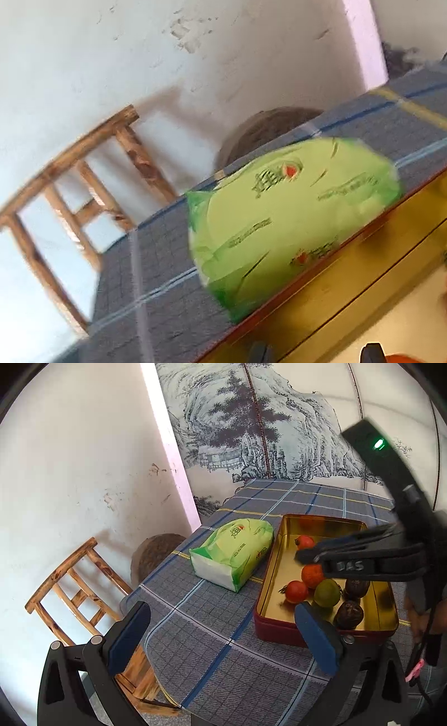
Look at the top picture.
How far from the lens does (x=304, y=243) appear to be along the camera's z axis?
0.19 metres

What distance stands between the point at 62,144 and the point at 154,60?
29.9 centimetres

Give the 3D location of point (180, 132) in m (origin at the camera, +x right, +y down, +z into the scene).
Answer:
(-0.114, -0.132, 0.901)

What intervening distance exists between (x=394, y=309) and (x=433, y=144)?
17.6 cm

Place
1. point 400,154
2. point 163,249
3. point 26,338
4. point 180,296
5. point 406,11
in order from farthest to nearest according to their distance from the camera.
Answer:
point 26,338 → point 406,11 → point 163,249 → point 400,154 → point 180,296

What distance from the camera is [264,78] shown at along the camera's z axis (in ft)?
2.99

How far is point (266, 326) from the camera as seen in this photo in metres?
0.16

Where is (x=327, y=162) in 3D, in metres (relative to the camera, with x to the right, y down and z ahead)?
(0.063, -0.013, 0.205)

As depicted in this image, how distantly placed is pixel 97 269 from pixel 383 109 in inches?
25.51

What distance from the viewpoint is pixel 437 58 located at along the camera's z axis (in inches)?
27.51

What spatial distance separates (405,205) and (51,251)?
36.25 inches

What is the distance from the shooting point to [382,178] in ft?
0.63

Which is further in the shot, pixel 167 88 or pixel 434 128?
pixel 167 88

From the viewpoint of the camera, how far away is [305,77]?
940 millimetres

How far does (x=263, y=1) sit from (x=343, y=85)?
0.36 metres

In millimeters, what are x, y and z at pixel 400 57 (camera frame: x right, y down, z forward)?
(449, -366, 816)

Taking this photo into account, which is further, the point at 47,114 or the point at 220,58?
the point at 220,58

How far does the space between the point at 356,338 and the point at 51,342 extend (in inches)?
46.94

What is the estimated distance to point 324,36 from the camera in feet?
2.96

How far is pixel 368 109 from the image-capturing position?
1.189 ft

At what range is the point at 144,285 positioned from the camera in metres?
0.29

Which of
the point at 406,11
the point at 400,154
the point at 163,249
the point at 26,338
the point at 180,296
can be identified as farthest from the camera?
the point at 26,338

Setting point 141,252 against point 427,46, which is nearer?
point 141,252
